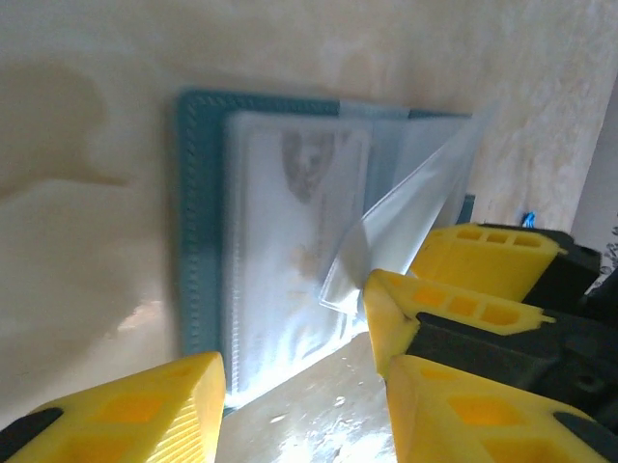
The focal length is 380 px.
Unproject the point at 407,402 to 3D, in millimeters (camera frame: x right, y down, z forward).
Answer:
(22, 34, 77)

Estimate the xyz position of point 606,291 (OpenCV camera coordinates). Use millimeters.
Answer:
(113, 21, 140)

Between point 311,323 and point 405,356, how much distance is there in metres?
0.059

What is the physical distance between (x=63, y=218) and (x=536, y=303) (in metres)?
0.173

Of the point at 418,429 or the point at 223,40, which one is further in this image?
the point at 223,40

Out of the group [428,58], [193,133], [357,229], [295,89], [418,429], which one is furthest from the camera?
[428,58]

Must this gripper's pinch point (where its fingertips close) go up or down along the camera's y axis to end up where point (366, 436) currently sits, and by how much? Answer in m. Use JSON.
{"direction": "down", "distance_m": 0.087}

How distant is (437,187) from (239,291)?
11.0 cm

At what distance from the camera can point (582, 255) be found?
0.496 feet

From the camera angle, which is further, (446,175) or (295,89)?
(446,175)

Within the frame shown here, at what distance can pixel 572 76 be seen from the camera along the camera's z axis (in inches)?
12.61

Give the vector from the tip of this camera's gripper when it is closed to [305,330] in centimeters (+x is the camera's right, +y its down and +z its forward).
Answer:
(0.0, 0.1, 4.7)

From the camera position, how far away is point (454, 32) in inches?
6.86

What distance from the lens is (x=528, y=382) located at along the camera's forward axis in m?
0.104

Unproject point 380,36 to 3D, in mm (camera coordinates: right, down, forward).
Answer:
(29, -74, 141)

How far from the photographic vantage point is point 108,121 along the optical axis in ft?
0.280

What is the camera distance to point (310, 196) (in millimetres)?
123

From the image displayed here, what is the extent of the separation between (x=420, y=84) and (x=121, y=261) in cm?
14.2

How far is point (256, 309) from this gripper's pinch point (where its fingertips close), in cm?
3.3

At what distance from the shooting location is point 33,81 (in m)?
0.074

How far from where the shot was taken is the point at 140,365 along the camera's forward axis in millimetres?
108

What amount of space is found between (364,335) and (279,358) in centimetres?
7.0

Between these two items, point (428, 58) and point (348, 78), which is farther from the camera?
point (428, 58)

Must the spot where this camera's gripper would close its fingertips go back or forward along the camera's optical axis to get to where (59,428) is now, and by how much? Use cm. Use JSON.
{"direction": "back", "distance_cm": 3.5}

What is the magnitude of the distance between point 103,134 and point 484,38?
195mm

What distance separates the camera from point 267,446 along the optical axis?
16.1 centimetres

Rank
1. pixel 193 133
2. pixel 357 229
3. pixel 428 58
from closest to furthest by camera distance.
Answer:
1. pixel 193 133
2. pixel 357 229
3. pixel 428 58
